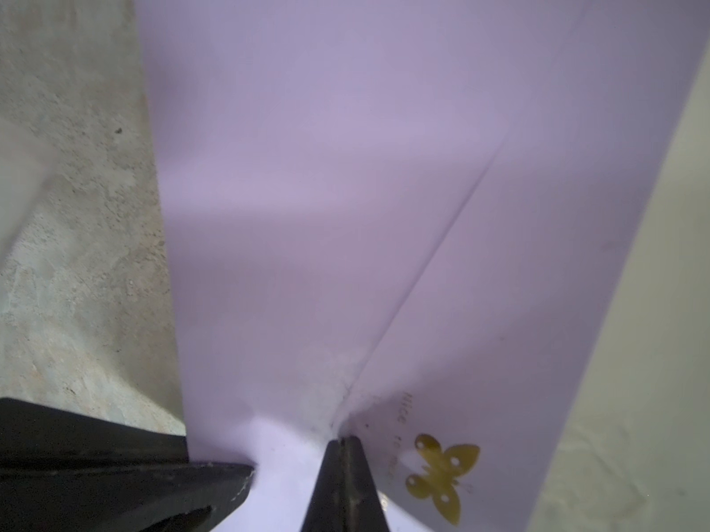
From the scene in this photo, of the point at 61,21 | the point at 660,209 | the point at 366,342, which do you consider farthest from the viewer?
the point at 61,21

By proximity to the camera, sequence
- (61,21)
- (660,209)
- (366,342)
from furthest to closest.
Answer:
(61,21), (366,342), (660,209)

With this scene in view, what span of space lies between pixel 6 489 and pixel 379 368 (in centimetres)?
8.8

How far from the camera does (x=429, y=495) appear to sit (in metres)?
0.086

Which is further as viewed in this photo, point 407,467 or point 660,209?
point 407,467

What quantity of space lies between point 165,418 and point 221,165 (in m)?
0.111

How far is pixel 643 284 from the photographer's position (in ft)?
0.214

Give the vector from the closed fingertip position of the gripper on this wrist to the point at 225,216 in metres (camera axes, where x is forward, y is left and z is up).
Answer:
(0.007, 0.036, 0.072)

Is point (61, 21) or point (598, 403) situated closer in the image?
point (598, 403)

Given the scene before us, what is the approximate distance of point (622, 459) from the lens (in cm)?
7.0

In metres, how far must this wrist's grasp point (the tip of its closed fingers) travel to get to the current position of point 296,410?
0.019

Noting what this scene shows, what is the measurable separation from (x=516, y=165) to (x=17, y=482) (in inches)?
5.00

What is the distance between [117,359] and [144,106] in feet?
0.358

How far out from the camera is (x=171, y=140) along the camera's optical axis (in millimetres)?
103

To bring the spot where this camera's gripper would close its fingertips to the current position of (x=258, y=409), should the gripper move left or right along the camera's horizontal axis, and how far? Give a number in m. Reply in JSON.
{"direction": "left", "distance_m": 0.029}

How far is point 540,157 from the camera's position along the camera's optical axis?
68 mm

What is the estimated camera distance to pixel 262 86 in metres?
0.085

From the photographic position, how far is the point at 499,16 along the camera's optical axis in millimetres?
67

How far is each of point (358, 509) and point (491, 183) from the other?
73mm

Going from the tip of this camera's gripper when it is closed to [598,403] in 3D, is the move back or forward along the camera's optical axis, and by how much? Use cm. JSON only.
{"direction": "back", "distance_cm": 2.0}

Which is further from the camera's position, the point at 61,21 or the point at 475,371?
the point at 61,21

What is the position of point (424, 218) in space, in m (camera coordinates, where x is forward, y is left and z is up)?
(0.077, -0.017, 0.011)

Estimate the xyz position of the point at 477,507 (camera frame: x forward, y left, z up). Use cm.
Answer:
(8.2, -3.4, -6.3)

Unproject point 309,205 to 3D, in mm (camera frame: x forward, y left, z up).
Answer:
(86, 13, 16)

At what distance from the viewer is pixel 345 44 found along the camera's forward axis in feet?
0.250

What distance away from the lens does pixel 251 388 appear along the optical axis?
4.14 inches

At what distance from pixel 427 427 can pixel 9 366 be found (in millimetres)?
282
